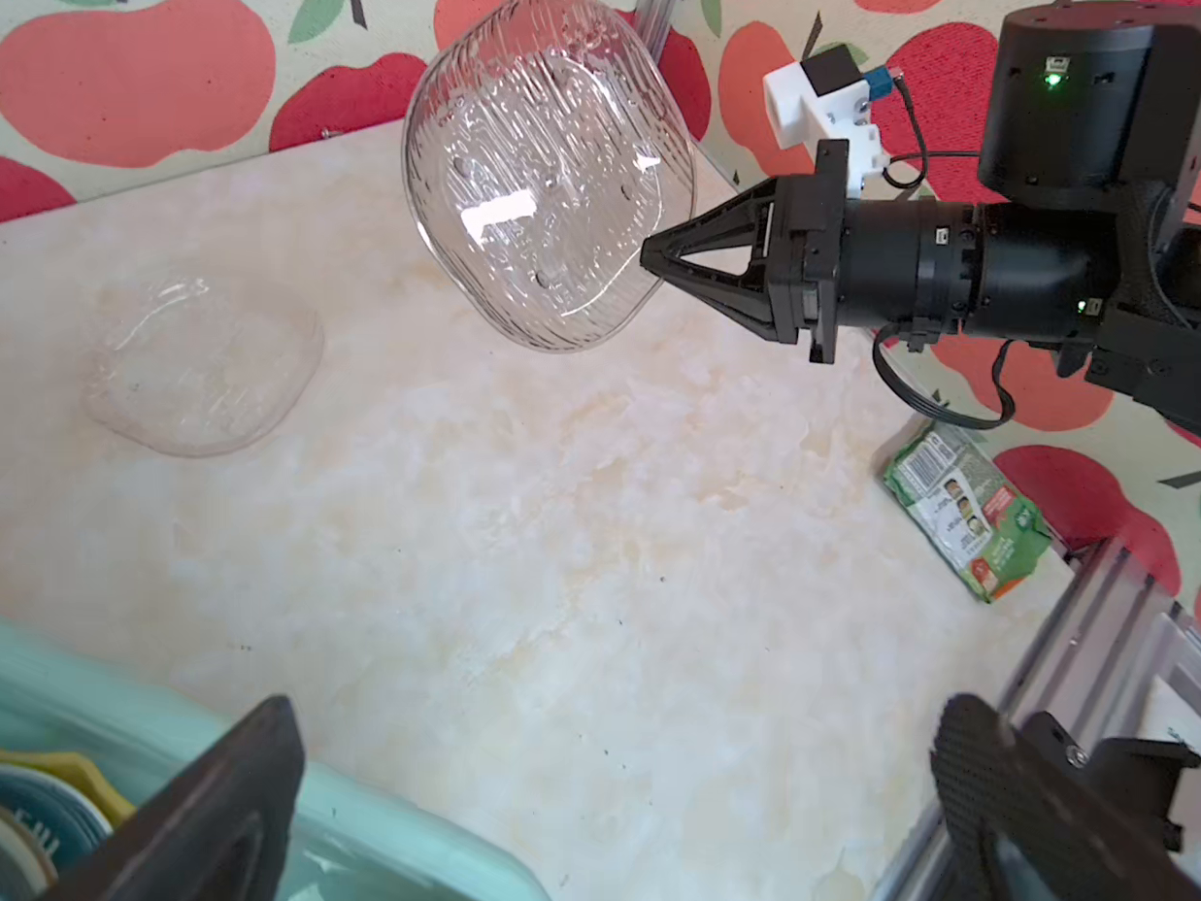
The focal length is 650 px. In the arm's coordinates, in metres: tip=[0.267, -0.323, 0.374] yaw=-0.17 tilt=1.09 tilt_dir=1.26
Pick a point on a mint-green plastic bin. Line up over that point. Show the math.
Mint-green plastic bin: at (410, 832)
Spot straight below the gripper: (449, 815)
Error right in the picture ≈ -0.024 m
Error up in the picture ≈ -0.009 m
Picture right, in the arm's axes = (cos(yaw), sin(yaw)) = (cos(-0.17), sin(-0.17)) = (0.986, -0.169)
Picture up, in the arm's axes = (-sin(yaw), cos(yaw)) = (0.169, 0.986)
Move = error right × picture right + error up × picture up = -0.024 × (0.986, -0.169) + (-0.009) × (0.169, 0.986) = (-0.025, -0.005) m
Goal = tip + move = (0.267, -0.323) + (-0.025, -0.005) = (0.242, -0.328) m
Length of the move = √((-0.025)² + (-0.005)²) = 0.025 m
Already lined up (within 0.02 m)? 0.025 ≥ 0.02, so no
